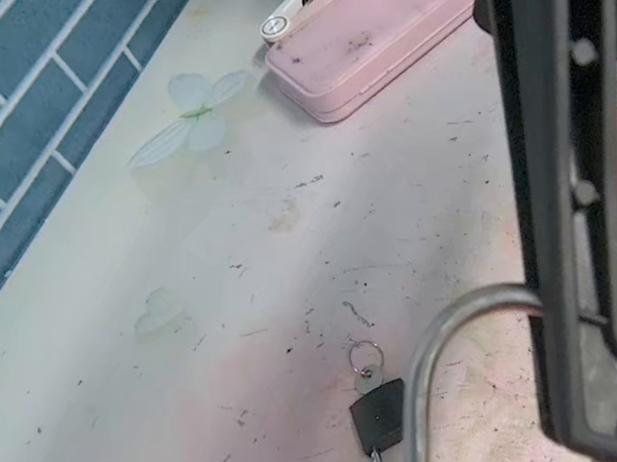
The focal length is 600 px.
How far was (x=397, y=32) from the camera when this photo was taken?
1.567 feet

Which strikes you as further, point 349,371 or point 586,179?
point 349,371

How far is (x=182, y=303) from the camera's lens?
447mm

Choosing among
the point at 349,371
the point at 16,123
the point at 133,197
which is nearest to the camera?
the point at 349,371

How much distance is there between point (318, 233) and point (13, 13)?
12.53 inches

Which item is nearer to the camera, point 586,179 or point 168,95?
point 586,179

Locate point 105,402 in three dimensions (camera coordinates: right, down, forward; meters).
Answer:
(-0.120, 0.103, 0.426)

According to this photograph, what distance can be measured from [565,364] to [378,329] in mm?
292

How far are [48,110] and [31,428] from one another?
0.276m

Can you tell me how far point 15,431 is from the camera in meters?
0.445

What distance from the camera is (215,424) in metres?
0.374

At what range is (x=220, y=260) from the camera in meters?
0.457

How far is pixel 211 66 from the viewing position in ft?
2.010

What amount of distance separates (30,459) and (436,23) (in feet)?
1.274

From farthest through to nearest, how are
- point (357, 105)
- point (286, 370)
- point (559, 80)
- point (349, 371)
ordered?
point (357, 105) → point (286, 370) → point (349, 371) → point (559, 80)

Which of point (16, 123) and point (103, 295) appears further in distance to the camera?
point (16, 123)

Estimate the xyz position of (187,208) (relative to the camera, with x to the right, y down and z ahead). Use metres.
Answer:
(-0.081, -0.011, 0.507)

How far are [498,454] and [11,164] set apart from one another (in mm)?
465

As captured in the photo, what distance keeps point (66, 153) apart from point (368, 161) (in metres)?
0.299

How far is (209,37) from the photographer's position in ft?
2.111

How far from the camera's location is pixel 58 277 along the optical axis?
1.710ft

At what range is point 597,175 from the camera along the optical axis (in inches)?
2.83

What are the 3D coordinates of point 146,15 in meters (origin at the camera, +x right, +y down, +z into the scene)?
(-0.139, -0.186, 0.707)
